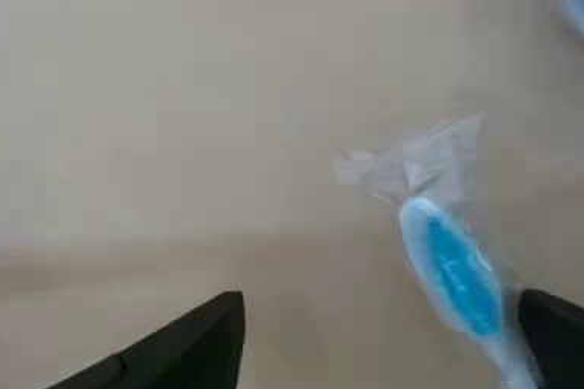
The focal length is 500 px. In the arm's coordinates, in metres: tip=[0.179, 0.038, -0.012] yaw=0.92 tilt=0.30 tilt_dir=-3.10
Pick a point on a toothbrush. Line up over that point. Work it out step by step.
Toothbrush: at (454, 269)
Spot straight below the gripper: (381, 301)
Error right in the image ≈ 0.016 m
Error up in the image ≈ 0.009 m
Image right, in the arm's axes = (cos(yaw), sin(yaw)) = (cos(0.92), sin(0.92)) = (0.606, 0.796)
Image up, in the arm's axes = (-sin(yaw), cos(yaw)) = (-0.796, 0.606)
Move = error right × image right + error up × image up = 0.016 × (0.606, 0.796) + 0.009 × (-0.796, 0.606) = (0.003, 0.018) m
New position = tip + move = (0.179, 0.038) + (0.003, 0.018) = (0.182, 0.056) m
Distance to move = √(0.003² + 0.018²) = 0.018 m
Lined up before the move (within 0.02 m)? 0.018 < 0.02, so yes
